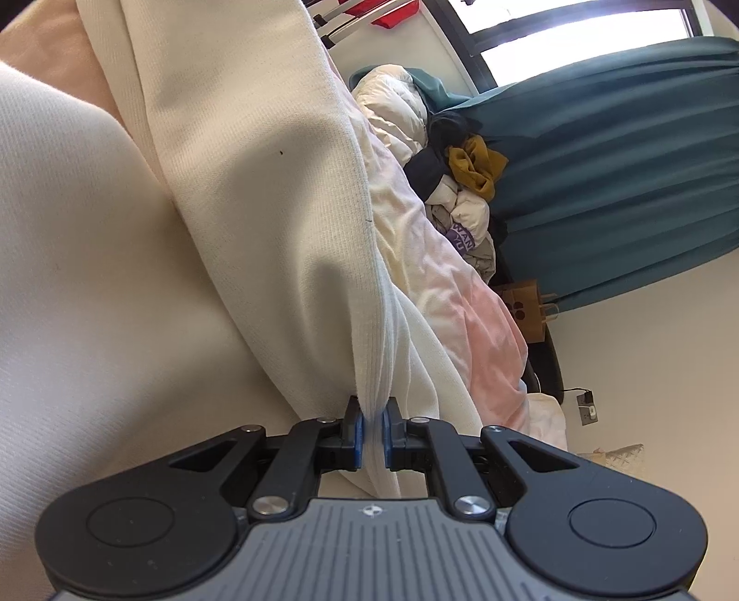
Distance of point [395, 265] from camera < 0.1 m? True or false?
false
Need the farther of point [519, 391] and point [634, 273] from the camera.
point [634, 273]
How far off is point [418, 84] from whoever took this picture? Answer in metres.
0.987
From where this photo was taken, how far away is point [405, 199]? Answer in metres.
0.381
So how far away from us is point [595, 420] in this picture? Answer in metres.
1.426
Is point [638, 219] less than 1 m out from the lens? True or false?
false
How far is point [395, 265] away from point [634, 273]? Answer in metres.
2.064
